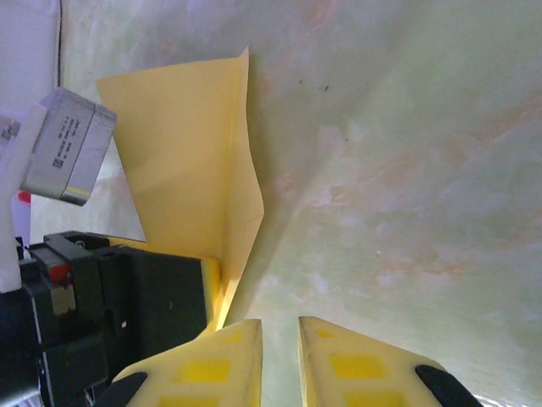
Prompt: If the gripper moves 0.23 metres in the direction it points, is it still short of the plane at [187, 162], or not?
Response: no

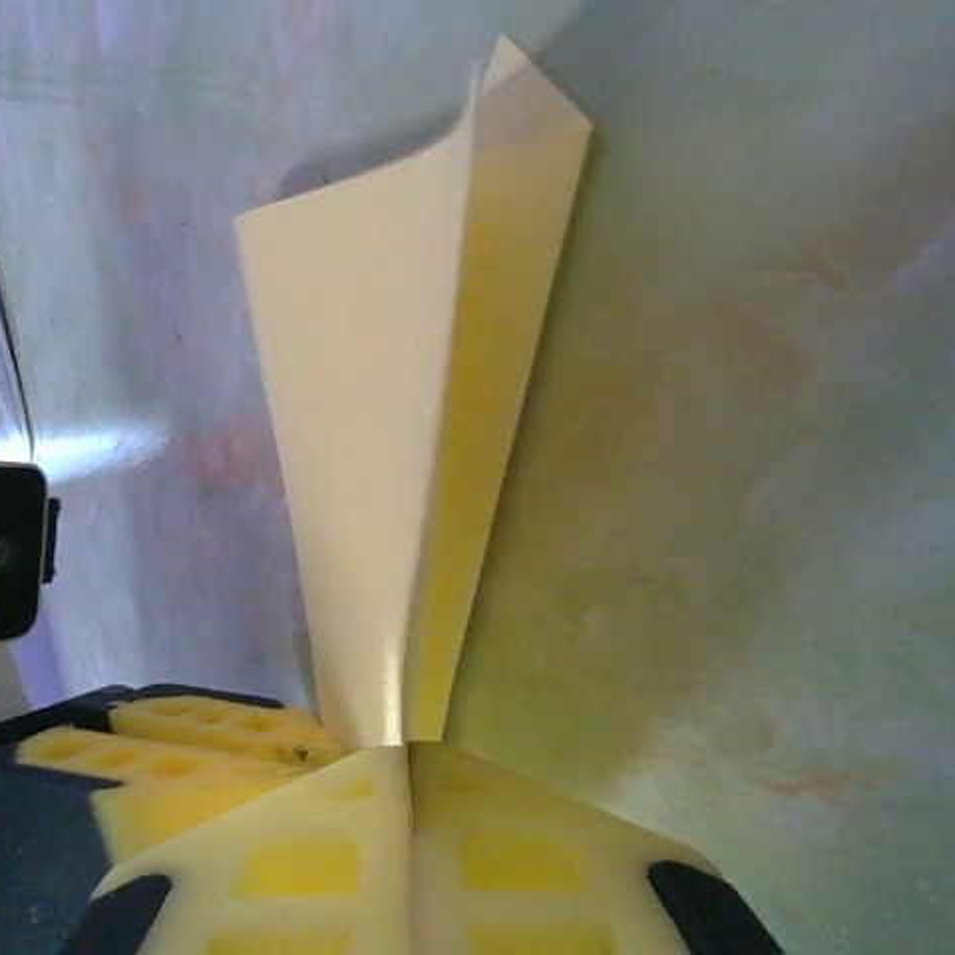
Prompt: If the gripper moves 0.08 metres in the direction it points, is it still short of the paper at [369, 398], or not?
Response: no

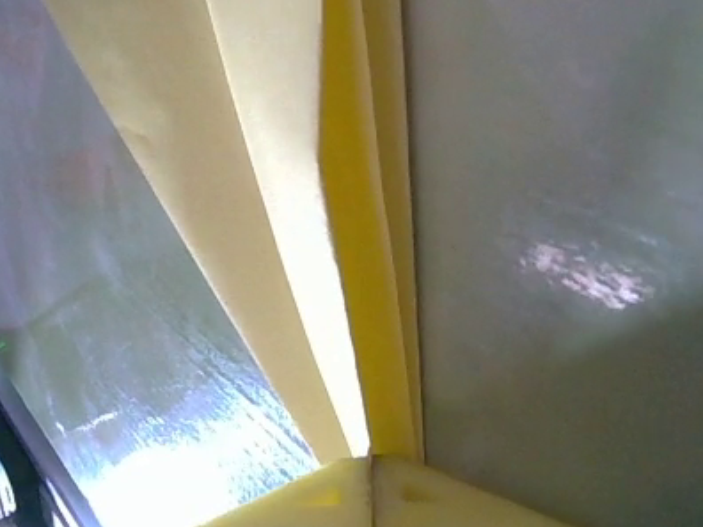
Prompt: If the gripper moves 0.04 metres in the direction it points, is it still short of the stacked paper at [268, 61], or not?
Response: no

